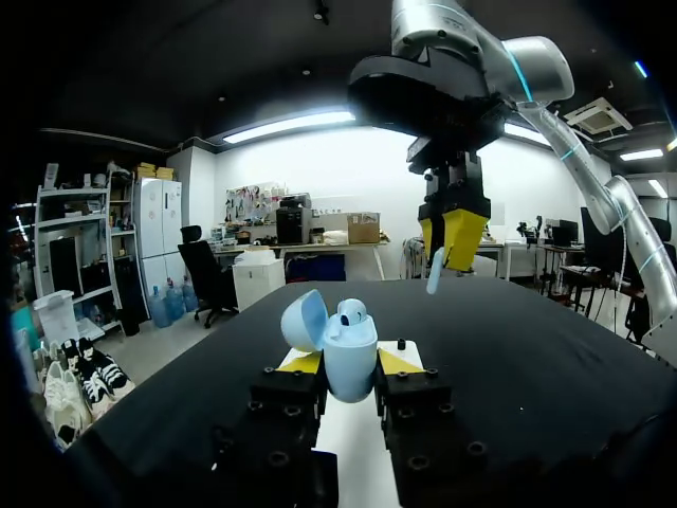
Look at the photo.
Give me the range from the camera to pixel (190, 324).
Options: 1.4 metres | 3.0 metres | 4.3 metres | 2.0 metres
2.0 metres
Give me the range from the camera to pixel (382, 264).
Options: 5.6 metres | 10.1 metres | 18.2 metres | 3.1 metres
3.1 metres
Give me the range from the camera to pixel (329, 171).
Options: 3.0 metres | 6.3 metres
3.0 metres
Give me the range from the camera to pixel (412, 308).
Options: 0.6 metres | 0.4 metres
0.4 metres
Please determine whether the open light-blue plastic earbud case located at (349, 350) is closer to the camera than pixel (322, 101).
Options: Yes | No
Yes
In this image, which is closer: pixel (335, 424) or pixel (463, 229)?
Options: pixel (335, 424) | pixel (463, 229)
pixel (463, 229)
